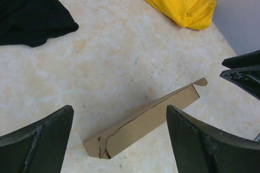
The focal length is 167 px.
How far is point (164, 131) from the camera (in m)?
0.402
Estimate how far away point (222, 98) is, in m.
0.513
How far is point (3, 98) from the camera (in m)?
0.310
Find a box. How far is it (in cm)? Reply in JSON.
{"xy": [146, 119], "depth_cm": 24.5}
